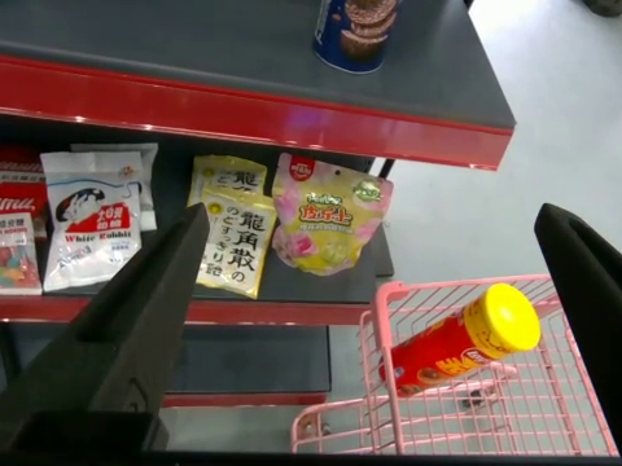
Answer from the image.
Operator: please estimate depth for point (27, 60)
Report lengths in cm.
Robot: 32 centimeters
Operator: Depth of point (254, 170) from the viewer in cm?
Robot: 81 centimeters
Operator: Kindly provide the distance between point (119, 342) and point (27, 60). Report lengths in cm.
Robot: 33 centimeters
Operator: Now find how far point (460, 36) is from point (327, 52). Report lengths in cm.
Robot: 18 centimeters
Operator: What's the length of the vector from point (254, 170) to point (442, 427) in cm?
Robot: 82 centimeters
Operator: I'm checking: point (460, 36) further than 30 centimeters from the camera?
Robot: Yes
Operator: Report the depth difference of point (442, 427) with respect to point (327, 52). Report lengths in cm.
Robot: 71 centimeters
